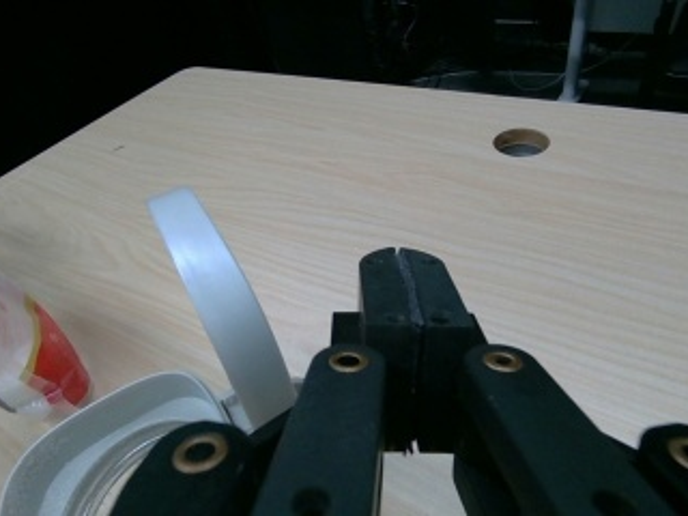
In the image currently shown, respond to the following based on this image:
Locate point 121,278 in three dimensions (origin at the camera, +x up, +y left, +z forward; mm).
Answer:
(-17, 182, 385)

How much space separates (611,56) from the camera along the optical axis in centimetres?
163.4

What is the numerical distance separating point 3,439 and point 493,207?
14.67 inches

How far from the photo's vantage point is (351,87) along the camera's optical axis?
0.568m

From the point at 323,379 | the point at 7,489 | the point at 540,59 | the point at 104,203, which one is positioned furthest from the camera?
the point at 540,59

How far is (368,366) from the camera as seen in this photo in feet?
0.235

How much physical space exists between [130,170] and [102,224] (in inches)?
3.62

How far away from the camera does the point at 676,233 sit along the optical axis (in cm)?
31.5

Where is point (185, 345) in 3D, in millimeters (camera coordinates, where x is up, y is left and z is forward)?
(-60, 108, 322)

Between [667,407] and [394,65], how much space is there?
5.670ft

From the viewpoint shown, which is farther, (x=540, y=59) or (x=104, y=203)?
(x=540, y=59)

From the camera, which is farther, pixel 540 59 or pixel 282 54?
pixel 540 59

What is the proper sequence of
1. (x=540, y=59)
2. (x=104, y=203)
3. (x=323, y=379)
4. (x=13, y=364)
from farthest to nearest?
1. (x=540, y=59)
2. (x=104, y=203)
3. (x=13, y=364)
4. (x=323, y=379)

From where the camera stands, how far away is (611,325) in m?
0.273

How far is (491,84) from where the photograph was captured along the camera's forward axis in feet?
5.599

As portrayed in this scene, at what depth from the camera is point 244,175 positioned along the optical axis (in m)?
0.466

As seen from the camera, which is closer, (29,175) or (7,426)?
(7,426)

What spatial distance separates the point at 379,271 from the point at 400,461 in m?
0.170

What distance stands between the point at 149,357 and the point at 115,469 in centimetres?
14.9

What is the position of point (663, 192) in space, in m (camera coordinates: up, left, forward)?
(0.050, -0.242, 0.345)

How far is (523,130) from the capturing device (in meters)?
0.439

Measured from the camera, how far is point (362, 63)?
161.5 cm
